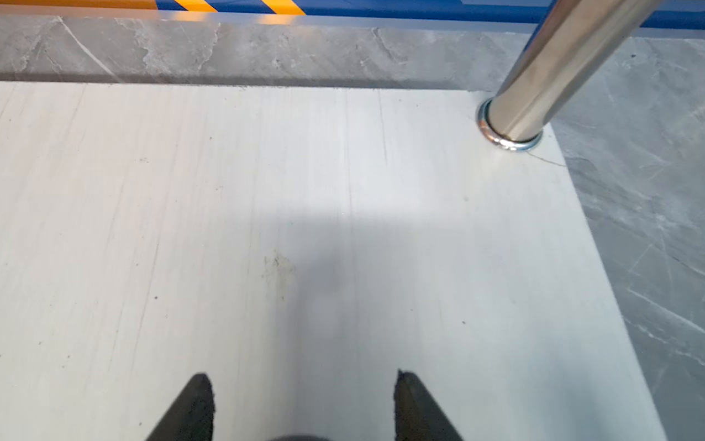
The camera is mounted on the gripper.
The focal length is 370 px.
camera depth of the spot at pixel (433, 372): 14.1 centimeters.
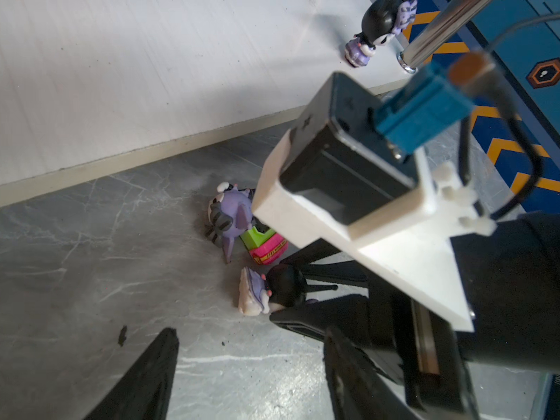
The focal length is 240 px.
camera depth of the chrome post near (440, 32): 27.6 centimeters.
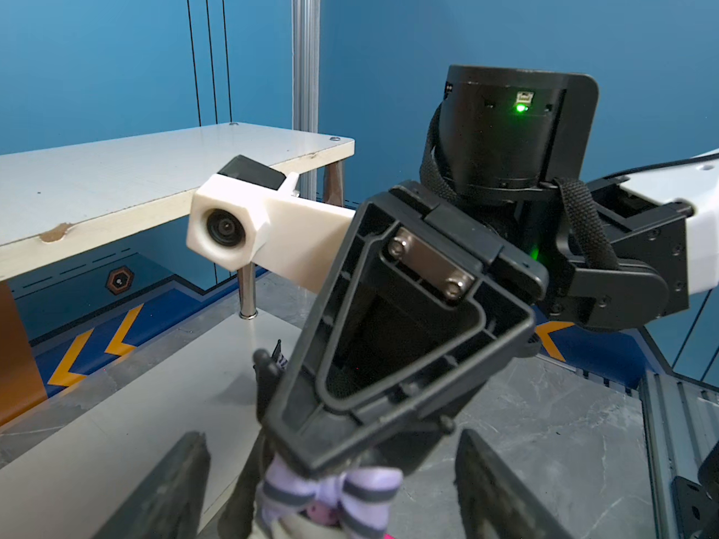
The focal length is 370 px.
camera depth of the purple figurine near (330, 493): 8.6 centimeters.
